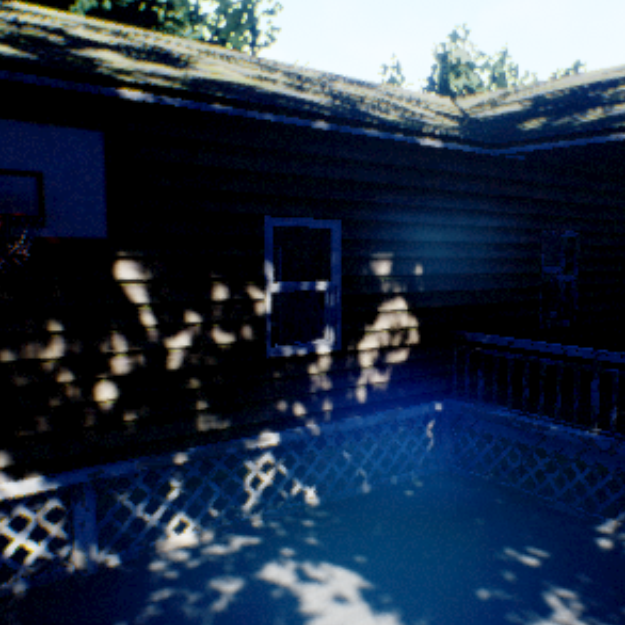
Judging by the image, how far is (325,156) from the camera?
323 inches

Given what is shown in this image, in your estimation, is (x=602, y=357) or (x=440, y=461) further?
(x=440, y=461)

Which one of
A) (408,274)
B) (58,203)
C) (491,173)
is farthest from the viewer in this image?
(491,173)

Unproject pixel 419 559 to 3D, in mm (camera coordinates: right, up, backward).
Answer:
(1138, -2587, -6990)

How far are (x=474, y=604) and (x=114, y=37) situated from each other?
8.23 metres

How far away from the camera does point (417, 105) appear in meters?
11.2

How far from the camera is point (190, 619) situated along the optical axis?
6107mm

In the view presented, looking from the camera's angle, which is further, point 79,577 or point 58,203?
point 79,577

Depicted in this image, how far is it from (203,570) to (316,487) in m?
1.98

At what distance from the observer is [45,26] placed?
8.57 meters

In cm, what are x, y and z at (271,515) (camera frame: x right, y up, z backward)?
(-43, -242, -825)

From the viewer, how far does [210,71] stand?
8052 mm

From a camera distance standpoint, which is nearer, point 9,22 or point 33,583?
point 33,583

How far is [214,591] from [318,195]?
14.6 feet

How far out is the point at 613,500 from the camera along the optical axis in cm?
748

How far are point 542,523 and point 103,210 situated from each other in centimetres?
584

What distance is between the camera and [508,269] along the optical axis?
10.2 metres

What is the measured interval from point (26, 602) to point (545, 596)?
15.6 feet

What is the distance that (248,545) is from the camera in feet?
24.9

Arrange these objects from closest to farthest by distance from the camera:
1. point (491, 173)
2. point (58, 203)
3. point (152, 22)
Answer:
point (58, 203)
point (491, 173)
point (152, 22)

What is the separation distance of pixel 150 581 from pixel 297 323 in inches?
259

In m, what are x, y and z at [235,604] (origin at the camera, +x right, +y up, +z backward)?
(-0.66, -2.65, -6.32)

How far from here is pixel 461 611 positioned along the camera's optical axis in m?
5.94
